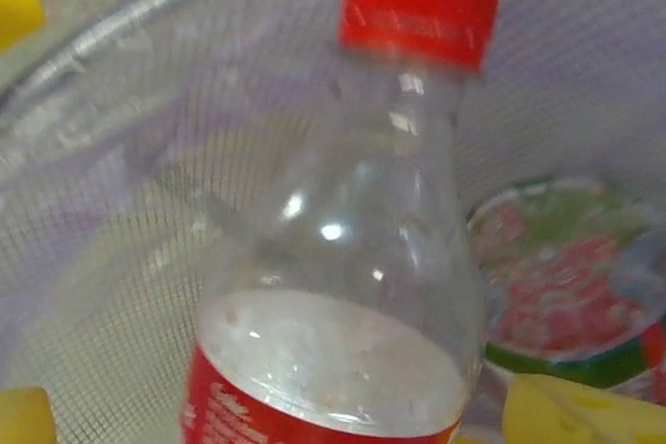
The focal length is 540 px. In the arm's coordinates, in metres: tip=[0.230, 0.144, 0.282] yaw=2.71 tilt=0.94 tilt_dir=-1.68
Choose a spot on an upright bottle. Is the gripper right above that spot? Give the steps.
Upright bottle: pixel (337, 319)
Going straight down, the gripper lands at: (279, 407)
Gap right in the picture ≈ 0.011 m
Gap up in the picture ≈ 0.015 m
Picture right, in the arm's axes = (cos(yaw), sin(yaw)) = (cos(2.71), sin(2.71)) = (-0.908, 0.418)
Picture up, in the arm's axes = (-sin(yaw), cos(yaw)) = (-0.418, -0.908)
Move = gap right × picture right + gap up × picture up = 0.011 × (-0.908, 0.418) + 0.015 × (-0.418, -0.908) = (-0.016, -0.009) m
Target = tip + move = (0.230, 0.144) + (-0.016, -0.009) = (0.214, 0.135) m
Length of the move = √((-0.016)² + (-0.009)²) = 0.018 m
Lined up (within 0.02 m)? 0.018 < 0.02, so yes
